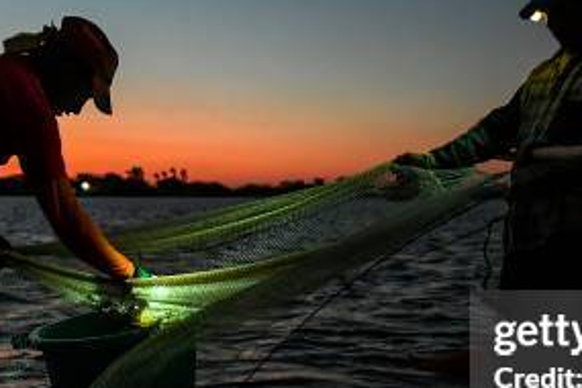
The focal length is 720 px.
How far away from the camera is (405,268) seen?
1833 centimetres

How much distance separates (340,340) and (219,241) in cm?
468

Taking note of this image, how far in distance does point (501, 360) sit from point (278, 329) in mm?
3167

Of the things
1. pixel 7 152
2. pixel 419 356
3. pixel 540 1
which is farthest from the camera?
pixel 419 356

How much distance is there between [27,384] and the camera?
6703 mm

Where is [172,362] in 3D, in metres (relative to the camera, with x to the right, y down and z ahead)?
(-0.63, 0.90, 3.92)

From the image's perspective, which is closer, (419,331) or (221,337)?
(221,337)

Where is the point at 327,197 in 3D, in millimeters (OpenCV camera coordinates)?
(253, 24, 4885)

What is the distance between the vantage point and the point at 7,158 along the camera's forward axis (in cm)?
349

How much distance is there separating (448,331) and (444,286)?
16.2 feet

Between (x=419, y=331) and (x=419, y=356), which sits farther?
(x=419, y=331)

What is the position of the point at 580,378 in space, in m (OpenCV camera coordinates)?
(2.23, 1.42, 5.36)

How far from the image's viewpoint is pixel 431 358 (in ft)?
24.4

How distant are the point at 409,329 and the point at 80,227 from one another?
7.04 meters

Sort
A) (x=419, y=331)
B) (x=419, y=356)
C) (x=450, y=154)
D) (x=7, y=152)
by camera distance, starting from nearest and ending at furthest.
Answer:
(x=7, y=152) → (x=450, y=154) → (x=419, y=356) → (x=419, y=331)

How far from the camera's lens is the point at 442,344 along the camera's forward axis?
8.78m

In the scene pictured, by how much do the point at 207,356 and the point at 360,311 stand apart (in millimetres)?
7768

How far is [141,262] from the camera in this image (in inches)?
197

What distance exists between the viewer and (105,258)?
3.54m

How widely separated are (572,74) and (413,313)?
23.8ft

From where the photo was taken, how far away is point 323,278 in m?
3.52

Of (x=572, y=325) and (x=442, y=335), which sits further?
(x=442, y=335)

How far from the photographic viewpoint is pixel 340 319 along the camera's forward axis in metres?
10.5
